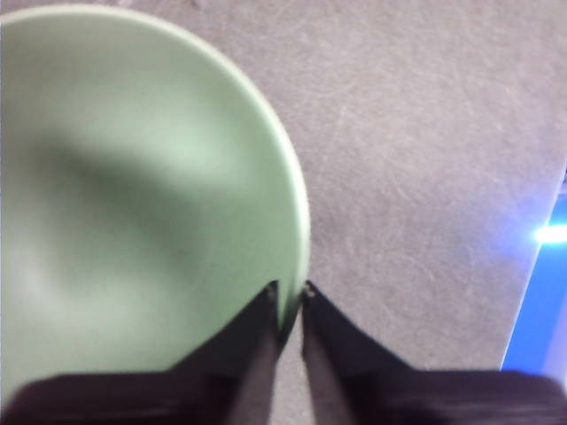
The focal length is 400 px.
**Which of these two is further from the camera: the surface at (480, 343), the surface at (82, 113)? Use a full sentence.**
Of the surface at (480, 343) and the surface at (82, 113), the camera is farther from the surface at (480, 343).

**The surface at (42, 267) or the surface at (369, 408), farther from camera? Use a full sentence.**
Of the surface at (42, 267) and the surface at (369, 408), the one farther from the camera is the surface at (42, 267).

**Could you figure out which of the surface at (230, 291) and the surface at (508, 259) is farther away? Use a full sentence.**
Depth comparison of the surface at (230, 291) and the surface at (508, 259): the farther is the surface at (508, 259).

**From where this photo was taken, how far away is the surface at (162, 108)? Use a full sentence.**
The surface at (162, 108) lies at roughly 17.1 centimetres from the camera.

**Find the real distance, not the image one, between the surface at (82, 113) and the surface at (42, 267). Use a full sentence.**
Taking depth into account, the surface at (82, 113) and the surface at (42, 267) are 7.2 centimetres apart.

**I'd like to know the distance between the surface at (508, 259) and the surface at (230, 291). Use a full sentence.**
From the surface at (508, 259) to the surface at (230, 291) it is 17.9 centimetres.

